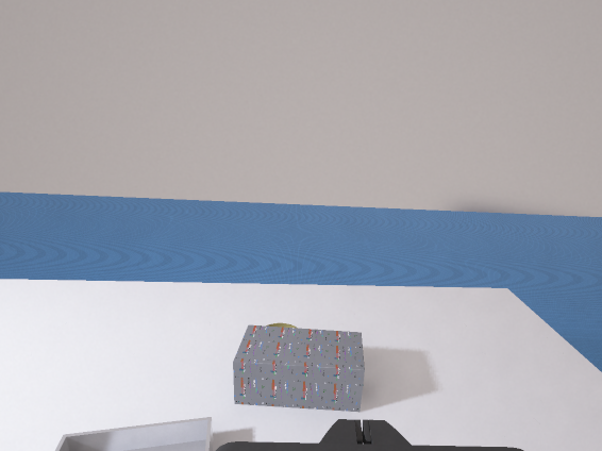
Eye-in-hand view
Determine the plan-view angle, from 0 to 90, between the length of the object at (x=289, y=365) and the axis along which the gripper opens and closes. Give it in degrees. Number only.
0
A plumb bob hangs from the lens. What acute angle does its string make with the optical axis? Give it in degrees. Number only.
72
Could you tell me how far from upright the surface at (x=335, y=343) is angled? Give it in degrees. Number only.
90
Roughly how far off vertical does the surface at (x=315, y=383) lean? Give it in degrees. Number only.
0
